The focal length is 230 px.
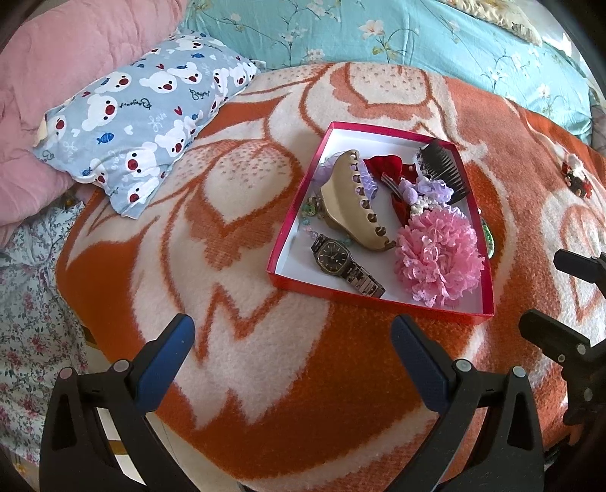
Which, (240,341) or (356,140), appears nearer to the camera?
(240,341)

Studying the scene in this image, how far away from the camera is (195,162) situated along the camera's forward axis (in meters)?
0.38

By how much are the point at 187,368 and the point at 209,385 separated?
31mm

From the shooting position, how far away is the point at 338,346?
172 millimetres

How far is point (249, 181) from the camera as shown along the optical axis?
0.32m

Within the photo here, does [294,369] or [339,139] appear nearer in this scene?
[294,369]

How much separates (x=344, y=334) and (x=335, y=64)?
0.60m

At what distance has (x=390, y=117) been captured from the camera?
0.38 metres

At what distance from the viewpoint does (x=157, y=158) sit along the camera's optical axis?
34.1 cm

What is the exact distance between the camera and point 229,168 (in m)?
0.34

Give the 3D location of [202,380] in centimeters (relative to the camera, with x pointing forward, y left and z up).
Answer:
(18.4, 8.4, -12.4)

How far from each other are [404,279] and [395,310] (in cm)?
3.1

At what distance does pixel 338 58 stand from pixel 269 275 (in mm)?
592

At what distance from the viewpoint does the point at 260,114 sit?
442 millimetres

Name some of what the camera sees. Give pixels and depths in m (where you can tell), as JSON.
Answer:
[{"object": "dark watch", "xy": [341, 261], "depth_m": 0.212}, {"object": "black comb", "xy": [443, 167], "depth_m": 0.252}, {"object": "bear-print pillow", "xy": [148, 114], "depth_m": 0.300}, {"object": "pink quilt", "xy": [57, 57]}, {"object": "small red ornament", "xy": [574, 179]}, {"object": "red box", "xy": [292, 223], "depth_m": 0.239}]

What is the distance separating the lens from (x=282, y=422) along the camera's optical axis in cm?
15.1

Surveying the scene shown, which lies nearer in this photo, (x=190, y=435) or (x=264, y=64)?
(x=190, y=435)

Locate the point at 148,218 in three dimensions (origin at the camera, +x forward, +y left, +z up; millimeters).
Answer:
(310, 219, 45)
